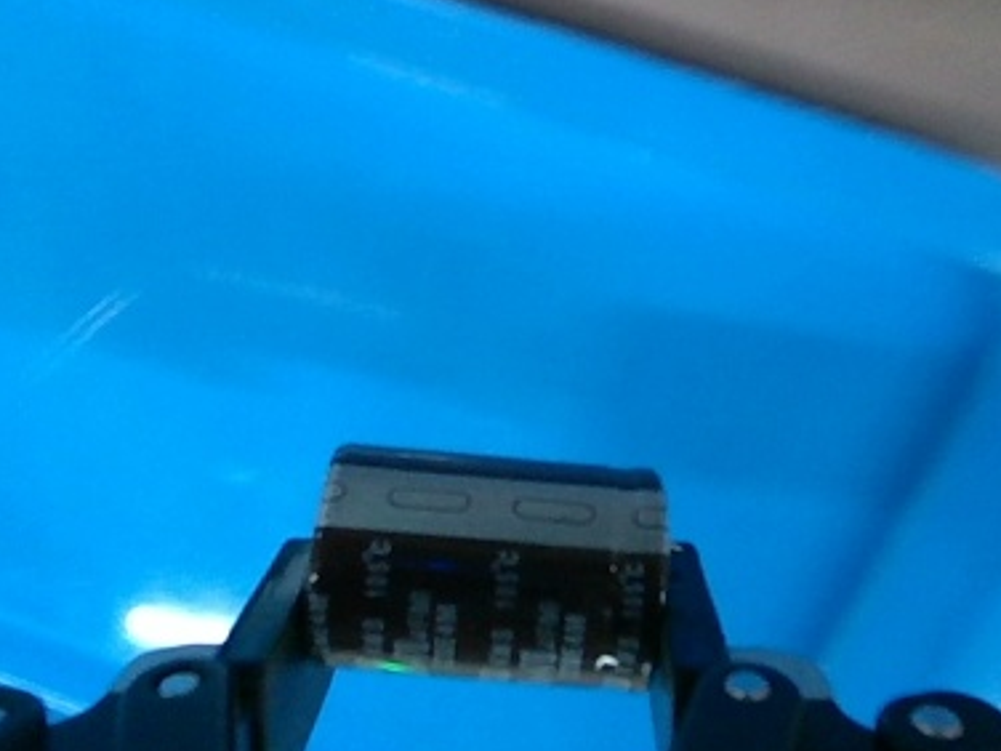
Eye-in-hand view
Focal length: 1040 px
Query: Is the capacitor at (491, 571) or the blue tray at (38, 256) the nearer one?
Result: For the capacitor at (491, 571) versus the blue tray at (38, 256), closer to the camera is the capacitor.
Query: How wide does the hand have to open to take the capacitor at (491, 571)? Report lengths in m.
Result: The span of the capacitor at (491, 571) from edge to edge is 0.028 metres.
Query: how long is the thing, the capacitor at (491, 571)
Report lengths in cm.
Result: Measured along its longest side, the capacitor at (491, 571) is about 4.5 centimetres.
